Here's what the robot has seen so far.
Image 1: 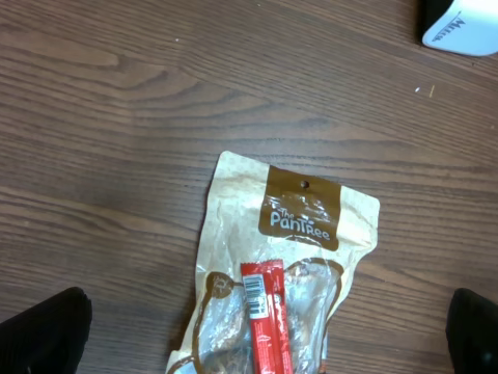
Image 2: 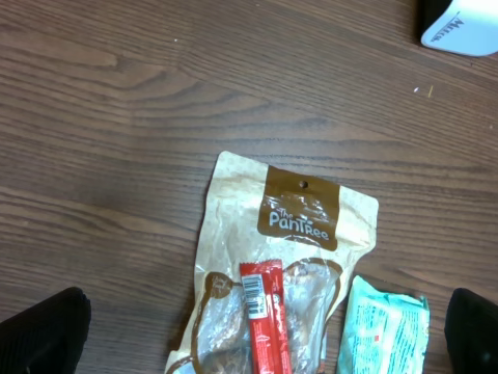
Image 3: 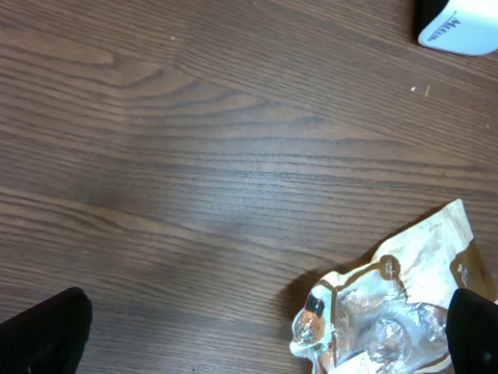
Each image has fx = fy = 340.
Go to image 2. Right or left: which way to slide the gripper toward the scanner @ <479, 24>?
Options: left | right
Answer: right
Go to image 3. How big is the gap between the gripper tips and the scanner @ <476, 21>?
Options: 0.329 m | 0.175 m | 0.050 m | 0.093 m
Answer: 0.329 m
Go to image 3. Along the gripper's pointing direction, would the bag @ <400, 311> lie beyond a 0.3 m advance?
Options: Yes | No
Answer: No
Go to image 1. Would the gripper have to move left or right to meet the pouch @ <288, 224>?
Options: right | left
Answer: right
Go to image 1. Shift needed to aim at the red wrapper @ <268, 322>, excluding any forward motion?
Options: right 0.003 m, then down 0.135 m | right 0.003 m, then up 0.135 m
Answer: right 0.003 m, then down 0.135 m
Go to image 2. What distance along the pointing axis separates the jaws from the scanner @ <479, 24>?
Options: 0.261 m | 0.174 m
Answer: 0.261 m
